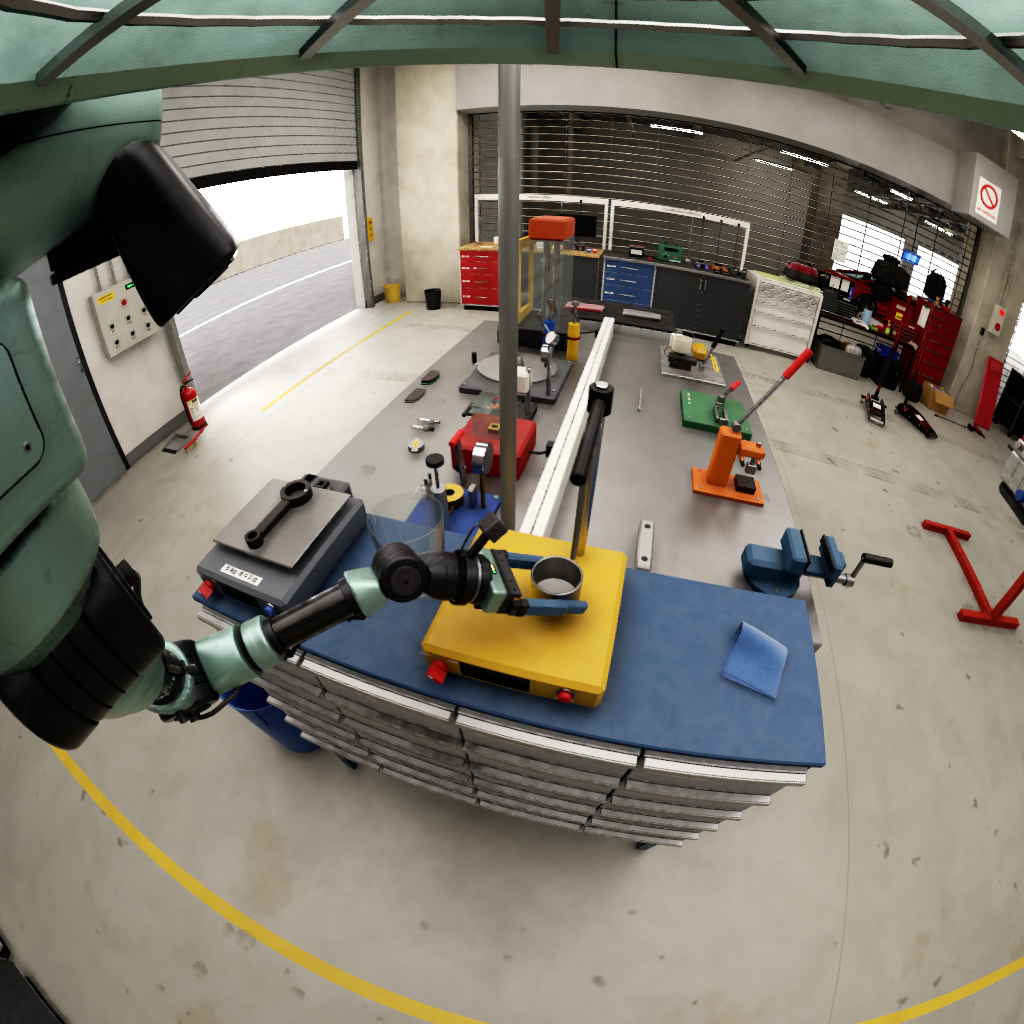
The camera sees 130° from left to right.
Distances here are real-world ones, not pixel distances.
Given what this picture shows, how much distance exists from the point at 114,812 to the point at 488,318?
578.3 centimetres

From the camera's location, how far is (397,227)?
5646mm

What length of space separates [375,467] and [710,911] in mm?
1823

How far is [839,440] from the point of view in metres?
3.250

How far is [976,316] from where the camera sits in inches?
133.45

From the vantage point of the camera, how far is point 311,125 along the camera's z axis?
11.412 ft

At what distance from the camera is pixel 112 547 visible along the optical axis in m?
2.188

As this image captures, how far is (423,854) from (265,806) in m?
0.615

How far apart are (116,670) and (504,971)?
4.965 feet

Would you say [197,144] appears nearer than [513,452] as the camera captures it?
No

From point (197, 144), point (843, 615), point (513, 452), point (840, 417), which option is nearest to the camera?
point (513, 452)

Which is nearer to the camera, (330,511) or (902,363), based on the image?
(330,511)

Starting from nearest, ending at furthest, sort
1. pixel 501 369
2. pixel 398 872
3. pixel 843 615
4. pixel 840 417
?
pixel 501 369, pixel 398 872, pixel 843 615, pixel 840 417

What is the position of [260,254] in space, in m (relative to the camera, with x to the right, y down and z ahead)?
(-8.648, -8.854, 12.060)

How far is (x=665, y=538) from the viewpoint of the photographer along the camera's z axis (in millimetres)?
1067

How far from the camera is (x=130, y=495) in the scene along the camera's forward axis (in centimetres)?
261.1

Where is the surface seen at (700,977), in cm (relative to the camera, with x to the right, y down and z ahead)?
(59.7, 147.5, 78.2)

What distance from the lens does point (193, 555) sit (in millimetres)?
2176

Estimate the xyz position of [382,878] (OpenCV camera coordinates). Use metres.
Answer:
(-0.424, 1.201, 1.092)

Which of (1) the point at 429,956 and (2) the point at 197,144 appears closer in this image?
(1) the point at 429,956

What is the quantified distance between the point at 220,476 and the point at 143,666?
3.233 m

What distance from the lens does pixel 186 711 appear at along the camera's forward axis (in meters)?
0.358

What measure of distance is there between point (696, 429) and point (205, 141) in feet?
15.347
